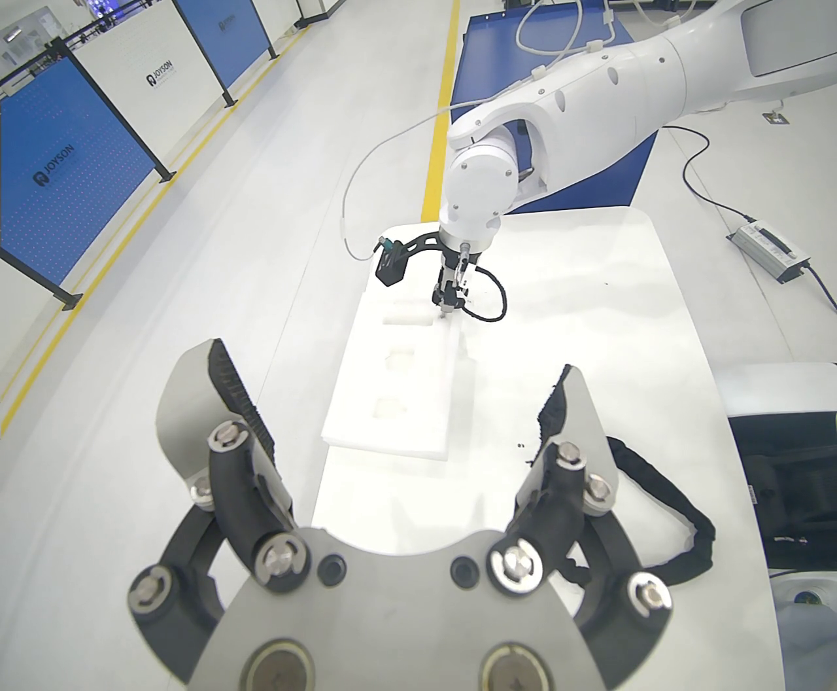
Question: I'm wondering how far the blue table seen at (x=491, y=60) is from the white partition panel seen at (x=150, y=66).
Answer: The segment joining the white partition panel seen at (x=150, y=66) and the blue table seen at (x=491, y=60) has a length of 371.5 centimeters.

